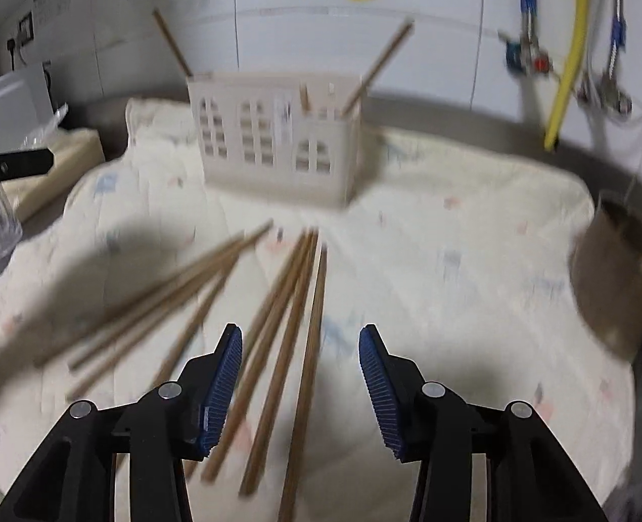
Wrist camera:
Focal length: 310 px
For this image, is the camera closer to the spot at pixel 407,121 or not, when compared with the spot at pixel 265,252? True or false? False.
Work out how far the spot at pixel 357,437 is from the camera's viewpoint. Use inches. 6.5
Depth estimate for the spot at pixel 321,301, please. Use inches. 9.7
